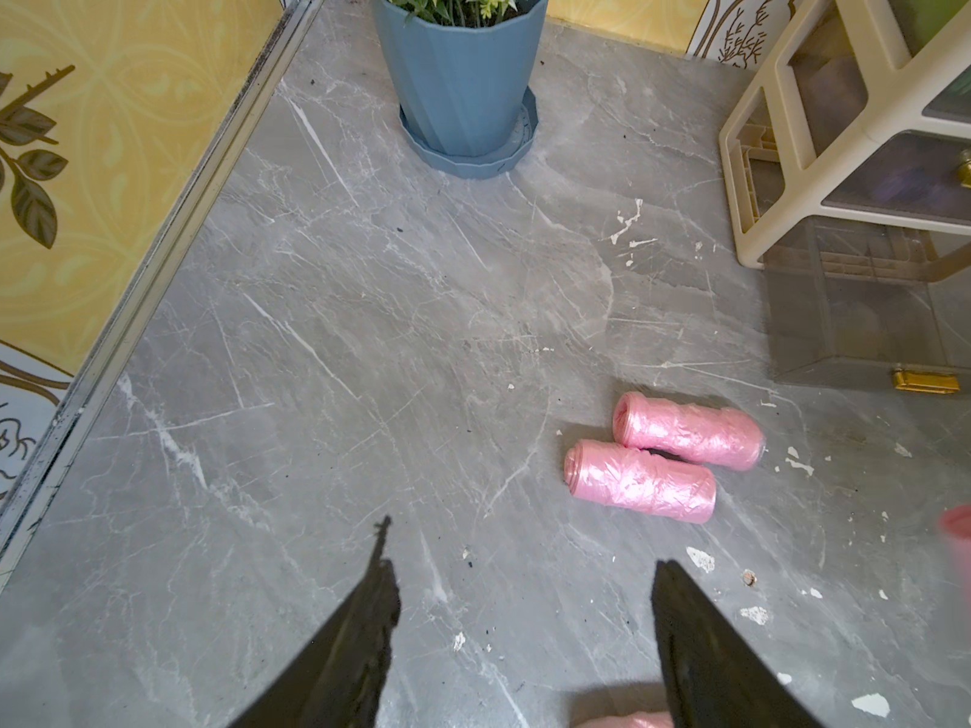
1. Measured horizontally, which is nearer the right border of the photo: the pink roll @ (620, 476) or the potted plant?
The pink roll.
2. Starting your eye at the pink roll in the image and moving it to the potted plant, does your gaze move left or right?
Left.
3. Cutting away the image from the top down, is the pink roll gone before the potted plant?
No.
